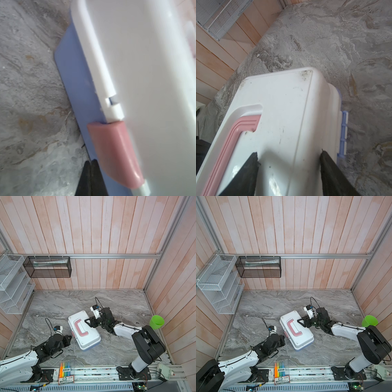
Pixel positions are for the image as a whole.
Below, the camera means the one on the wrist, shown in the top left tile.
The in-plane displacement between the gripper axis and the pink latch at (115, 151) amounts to 19 mm to the right and 14 mm up.
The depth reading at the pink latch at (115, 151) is 90 mm.
